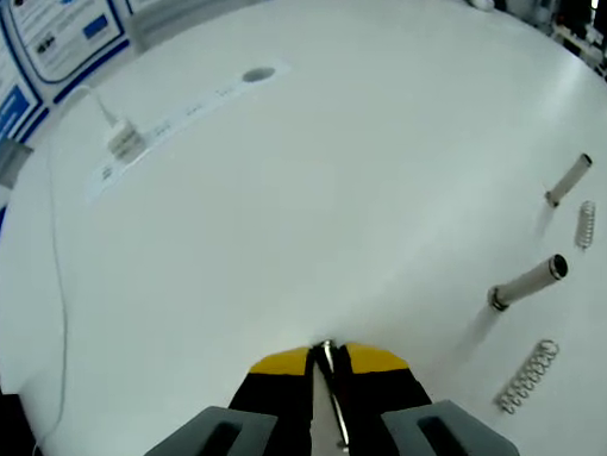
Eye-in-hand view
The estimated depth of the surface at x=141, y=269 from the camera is 15.7cm.
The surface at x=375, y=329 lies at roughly 12.1cm from the camera.
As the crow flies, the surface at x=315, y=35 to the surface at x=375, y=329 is 41.1cm.
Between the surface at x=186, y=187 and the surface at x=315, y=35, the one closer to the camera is the surface at x=186, y=187.
